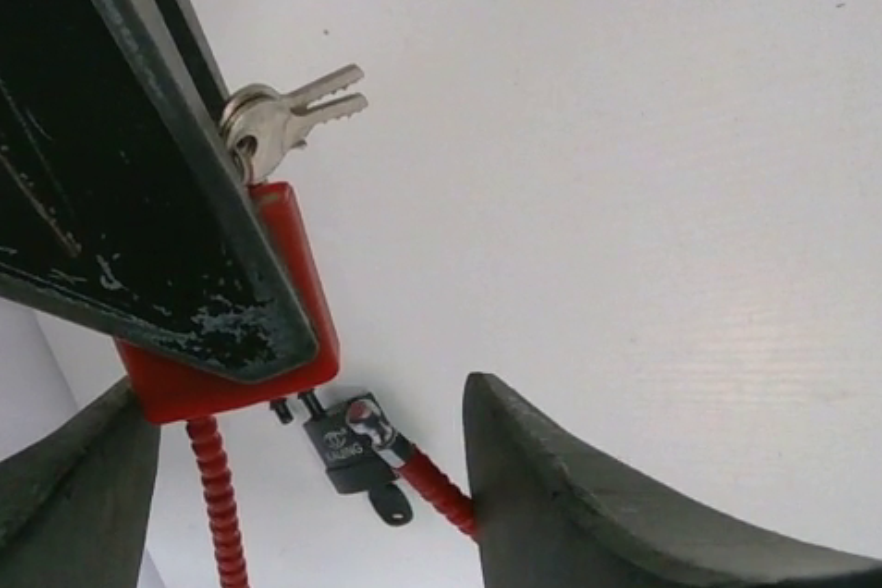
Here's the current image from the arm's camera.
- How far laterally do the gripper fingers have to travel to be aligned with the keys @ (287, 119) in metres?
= left by 0.004
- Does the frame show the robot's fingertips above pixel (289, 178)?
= no
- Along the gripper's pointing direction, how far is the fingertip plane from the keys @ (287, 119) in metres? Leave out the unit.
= 0.018
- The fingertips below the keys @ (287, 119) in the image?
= yes
